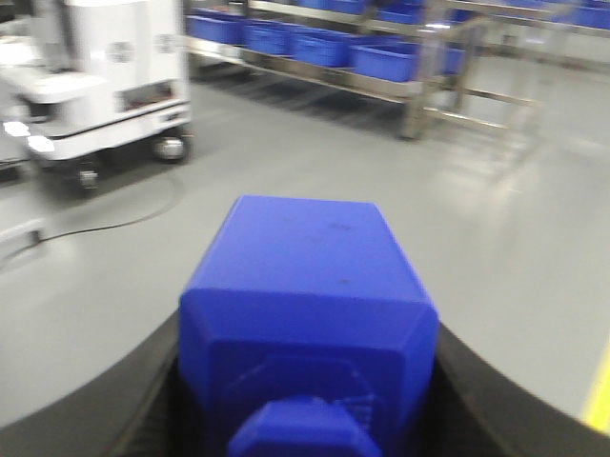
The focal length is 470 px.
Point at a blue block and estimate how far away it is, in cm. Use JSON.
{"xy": [306, 302], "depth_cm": 8.7}
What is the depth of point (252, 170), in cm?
248.9
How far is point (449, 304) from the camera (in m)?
1.629
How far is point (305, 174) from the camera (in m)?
2.475
